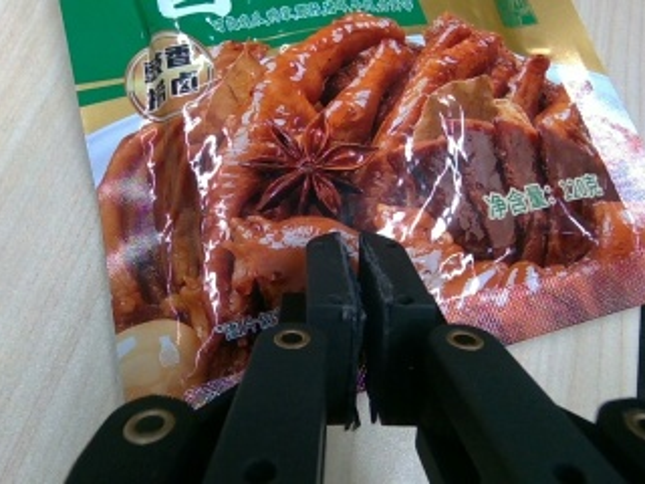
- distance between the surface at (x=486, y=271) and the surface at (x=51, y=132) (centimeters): 13
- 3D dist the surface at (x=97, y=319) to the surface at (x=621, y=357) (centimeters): 14
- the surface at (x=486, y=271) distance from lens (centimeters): 12
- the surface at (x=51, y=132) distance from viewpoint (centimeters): 12
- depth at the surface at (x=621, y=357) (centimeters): 13
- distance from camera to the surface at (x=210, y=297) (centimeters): 11
